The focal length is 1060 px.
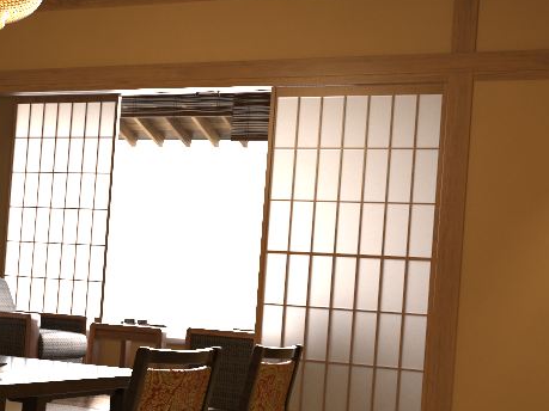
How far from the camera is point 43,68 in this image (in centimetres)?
665

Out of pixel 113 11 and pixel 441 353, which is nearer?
pixel 441 353

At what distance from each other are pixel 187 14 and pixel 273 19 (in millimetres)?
547

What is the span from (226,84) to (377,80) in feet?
2.89

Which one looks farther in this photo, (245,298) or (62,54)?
(245,298)

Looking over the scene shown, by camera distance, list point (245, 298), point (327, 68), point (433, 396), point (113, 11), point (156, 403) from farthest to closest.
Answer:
1. point (245, 298)
2. point (113, 11)
3. point (327, 68)
4. point (433, 396)
5. point (156, 403)

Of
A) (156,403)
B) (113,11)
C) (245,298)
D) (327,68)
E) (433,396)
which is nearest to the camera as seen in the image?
(156,403)

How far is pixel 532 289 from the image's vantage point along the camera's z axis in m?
5.51

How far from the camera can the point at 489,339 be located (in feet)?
18.2

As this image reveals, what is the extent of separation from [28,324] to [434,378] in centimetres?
278

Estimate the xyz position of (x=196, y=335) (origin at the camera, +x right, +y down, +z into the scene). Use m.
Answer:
(-0.48, 0.80, 6.48)

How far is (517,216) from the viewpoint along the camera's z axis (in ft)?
18.3

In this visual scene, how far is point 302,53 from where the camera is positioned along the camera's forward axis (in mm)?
6072

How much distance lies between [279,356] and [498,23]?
8.43 ft

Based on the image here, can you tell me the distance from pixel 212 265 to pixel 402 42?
8.95 meters

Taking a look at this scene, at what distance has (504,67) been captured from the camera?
18.6ft

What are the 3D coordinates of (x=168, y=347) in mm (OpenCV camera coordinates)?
(-805, 1075, 7974)

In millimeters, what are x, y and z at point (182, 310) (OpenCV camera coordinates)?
(-1273, 1450, 14615)

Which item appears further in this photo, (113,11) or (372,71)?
(113,11)

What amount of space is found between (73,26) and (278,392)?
3.39m

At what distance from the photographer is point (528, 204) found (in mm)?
5567

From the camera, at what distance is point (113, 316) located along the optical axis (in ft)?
49.1

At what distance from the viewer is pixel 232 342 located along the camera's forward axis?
639 cm
